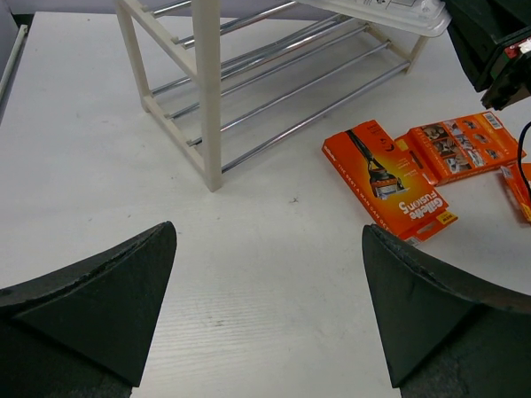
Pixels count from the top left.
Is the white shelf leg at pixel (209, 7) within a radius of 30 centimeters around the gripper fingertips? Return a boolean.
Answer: True
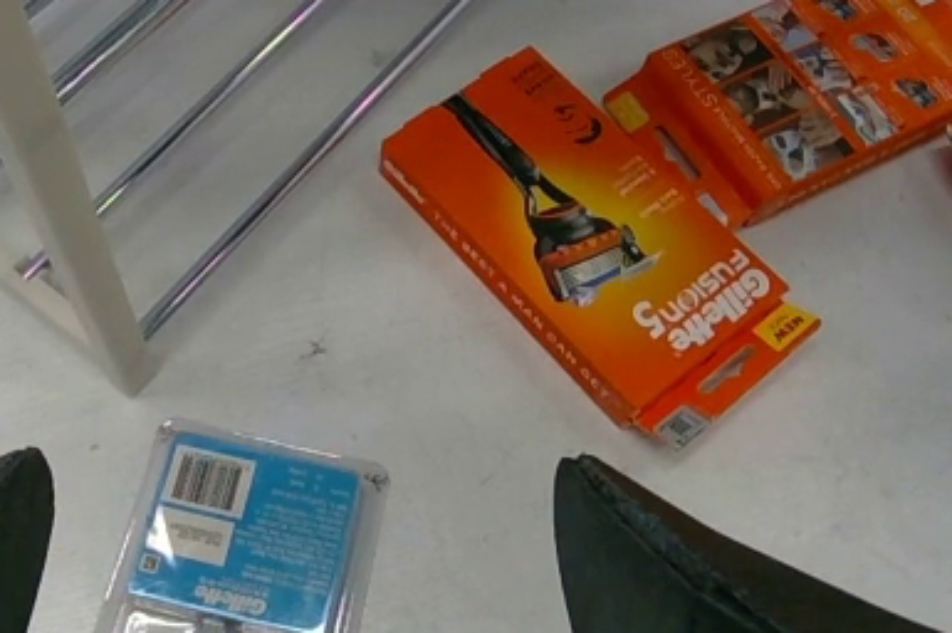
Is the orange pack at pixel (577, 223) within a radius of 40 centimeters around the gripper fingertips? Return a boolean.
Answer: True
